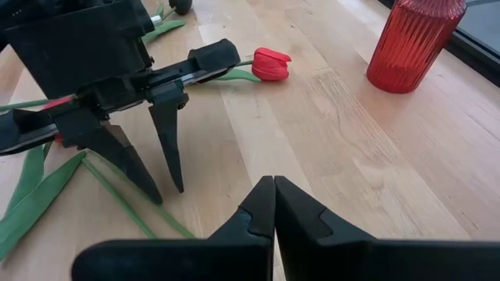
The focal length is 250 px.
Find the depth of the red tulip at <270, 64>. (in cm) 28.2
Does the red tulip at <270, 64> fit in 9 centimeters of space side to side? yes
